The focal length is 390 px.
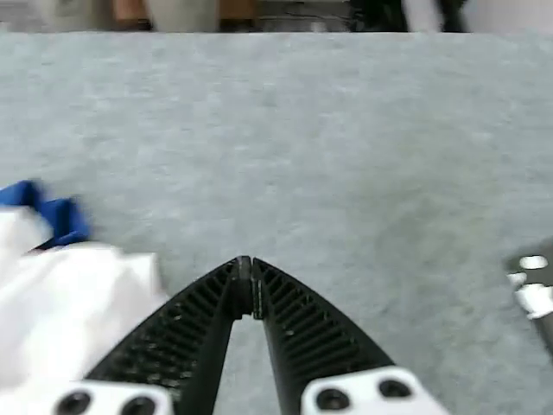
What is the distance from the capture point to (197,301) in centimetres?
10.8

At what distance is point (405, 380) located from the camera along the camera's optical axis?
7.8cm

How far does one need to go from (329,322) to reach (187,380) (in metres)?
0.037

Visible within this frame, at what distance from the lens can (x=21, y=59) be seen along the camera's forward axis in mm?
366

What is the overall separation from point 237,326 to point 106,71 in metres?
0.254

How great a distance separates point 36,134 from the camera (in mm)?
346

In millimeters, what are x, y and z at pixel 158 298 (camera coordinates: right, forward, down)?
(-81, 299, 71)

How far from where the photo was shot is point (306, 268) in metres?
0.307

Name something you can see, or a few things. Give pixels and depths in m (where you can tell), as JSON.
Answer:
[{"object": "white shirt", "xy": [60, 312]}, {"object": "blue shirt", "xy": [52, 217], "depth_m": 0.309}]

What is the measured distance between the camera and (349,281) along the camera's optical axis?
303 millimetres

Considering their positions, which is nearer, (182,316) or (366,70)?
(182,316)

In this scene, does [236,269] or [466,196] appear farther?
[466,196]

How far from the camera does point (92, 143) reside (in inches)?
13.43

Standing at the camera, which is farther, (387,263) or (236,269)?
(387,263)

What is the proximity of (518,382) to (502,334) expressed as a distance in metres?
0.034

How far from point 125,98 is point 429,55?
0.900ft

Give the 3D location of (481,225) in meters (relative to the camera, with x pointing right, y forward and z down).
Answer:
(0.171, 0.311, 0.016)

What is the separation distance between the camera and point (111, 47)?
14.43 inches
